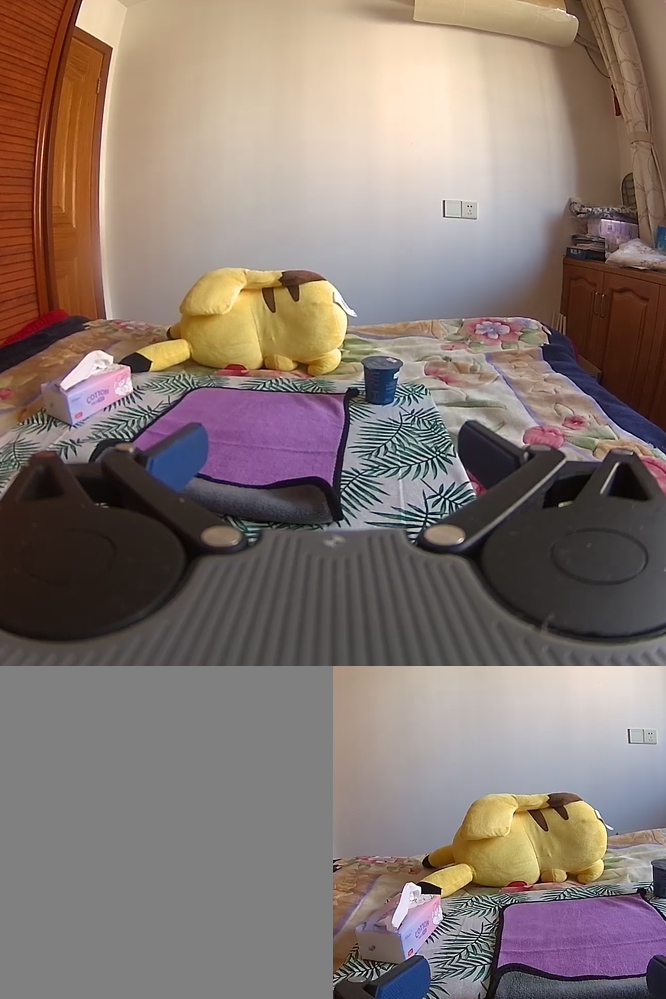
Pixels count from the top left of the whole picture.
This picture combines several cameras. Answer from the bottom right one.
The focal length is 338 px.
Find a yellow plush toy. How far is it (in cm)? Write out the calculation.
Position in the image: (533, 843)
Edge pixels: (509, 794), (518, 881)
Apparent span = sqrt((518 - 509)^2 + (881 - 794)^2) = 87 px
Physical span: about 21.4 cm
Distance = focal length * physical span / apparent span = 338 * 21.4 / 87 = 83.1 cm
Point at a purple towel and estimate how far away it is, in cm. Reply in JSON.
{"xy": [585, 931], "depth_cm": 53.3}
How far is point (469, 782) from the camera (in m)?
1.736
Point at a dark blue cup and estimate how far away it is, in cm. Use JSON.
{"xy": [665, 878], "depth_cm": 63.9}
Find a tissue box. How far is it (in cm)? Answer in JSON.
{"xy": [402, 929], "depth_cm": 45.8}
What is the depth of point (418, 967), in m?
0.124
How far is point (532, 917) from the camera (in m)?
0.598
